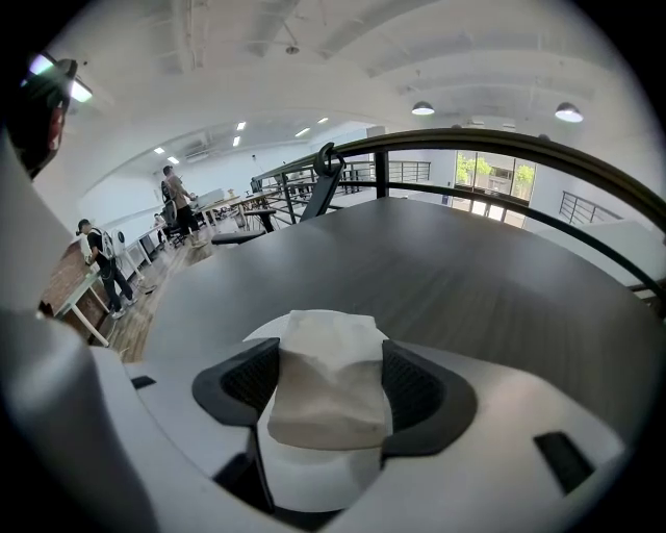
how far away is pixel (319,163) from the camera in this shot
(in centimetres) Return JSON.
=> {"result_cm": 74.5}
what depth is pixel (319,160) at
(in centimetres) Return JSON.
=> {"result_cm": 73.9}
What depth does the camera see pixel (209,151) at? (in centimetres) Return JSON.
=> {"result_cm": 518.2}
